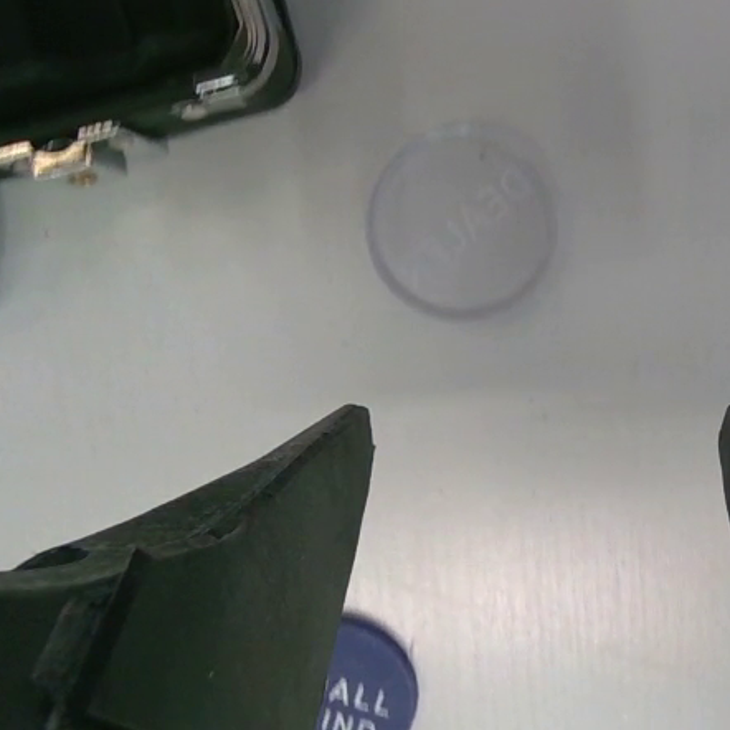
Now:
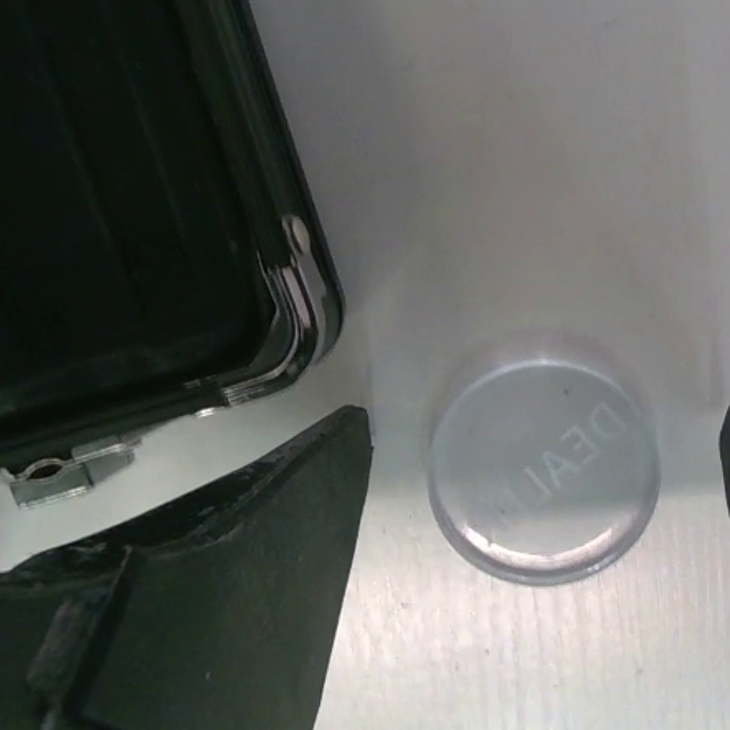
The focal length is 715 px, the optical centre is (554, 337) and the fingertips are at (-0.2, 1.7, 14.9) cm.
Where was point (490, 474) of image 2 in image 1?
[419, 229]
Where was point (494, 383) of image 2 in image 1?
[423, 148]
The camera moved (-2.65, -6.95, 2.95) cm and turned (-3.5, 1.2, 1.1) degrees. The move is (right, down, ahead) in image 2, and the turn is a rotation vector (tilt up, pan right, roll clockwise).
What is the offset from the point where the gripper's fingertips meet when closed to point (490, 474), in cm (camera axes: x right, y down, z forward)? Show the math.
Same point in image 1: (419, 229)
Lens distortion: small
Corrected for the turn = (419, 229) rotated by (3.5, -1.2, -1.1) degrees = (399, 186)
Parallax in y = 186 - 474 = -288 px
Pixels from centre = 186 - 337 = -151 px
Depth = (focal length * move down - pixels from centre * move ahead) / parallax = (715 * (-6.95) - (-151) * 2.95) / (-288) = (-4969.25 - (-445.45)) / (-288) = -4523.8 / (-288) = 15.7 cm
Right of the camera = (x - centre x) * depth / focal length = (490 - 554) * 15.7 / 715 = -1.4 cm
Down from the camera = (y - centre y) * depth / focal length = (474 - 337) * 15.7 / 715 = 3.0 cm
From the fingertips = (right, down, depth) - fingertips = (-1.4, 3.0, 15.7) - (-0.2, 1.7, 14.9) = (-1.2, 1.3, 0.8) cm
Between the fingers? maybe
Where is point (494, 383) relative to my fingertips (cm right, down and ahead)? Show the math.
Same point in image 1: (423, 148)
Lens distortion: small
Corrected for the turn = (423, 148) rotated by (3.5, -1.2, -1.1) degrees = (401, 102)
Parallax in y = 102 - 383 = -281 px
Pixels from centre = 102 - 337 = -235 px
Depth = (focal length * move down - pixels from centre * move ahead) / parallax = (715 * (-6.95) - (-235) * 2.95) / (-281) = (-4969.25 - (-693.25)) / (-281) = -4276 / (-281) = 15.2 cm
Right of the camera = (x - centre x) * depth / focal length = (494 - 554) * 15.2 / 715 = -1.3 cm
Down from the camera = (y - centre y) * depth / focal length = (383 - 337) * 15.2 / 715 = 1.0 cm
From the fingertips = (right, down, depth) - fingertips = (-1.3, 1.0, 15.2) - (-0.2, 1.7, 14.9) = (-1.1, -0.7, 0.3) cm
Between the fingers? maybe
